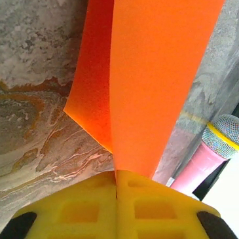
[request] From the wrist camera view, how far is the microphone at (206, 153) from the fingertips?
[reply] The gap from the gripper tips to the microphone at (206, 153) is around 265 millimetres.
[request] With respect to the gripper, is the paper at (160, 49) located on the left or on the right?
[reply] Relative to the gripper, the paper at (160, 49) is on the right.
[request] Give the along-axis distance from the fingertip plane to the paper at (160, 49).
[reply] In the gripper's forward direction, the gap from the tips to the paper at (160, 49) measures 23 millimetres.
